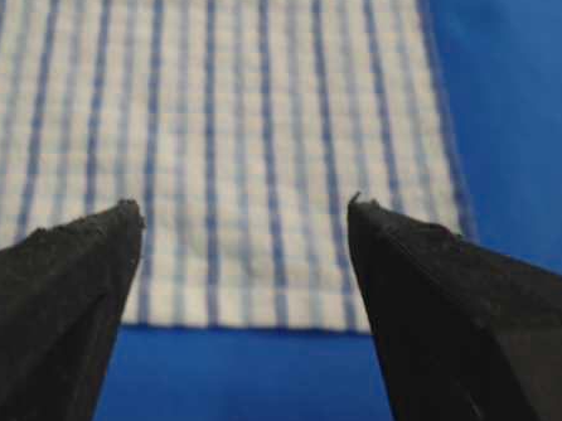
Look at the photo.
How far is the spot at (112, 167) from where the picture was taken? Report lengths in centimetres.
Its depth is about 34.0 cm.
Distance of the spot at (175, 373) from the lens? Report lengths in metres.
Looks like 0.293 m.
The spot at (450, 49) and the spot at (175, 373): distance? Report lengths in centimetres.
20.4 cm or so.
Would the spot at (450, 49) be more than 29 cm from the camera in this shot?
Yes
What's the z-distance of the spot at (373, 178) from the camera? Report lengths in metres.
0.342 m from the camera.
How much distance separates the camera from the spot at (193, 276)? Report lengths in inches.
Close to 12.4 in.
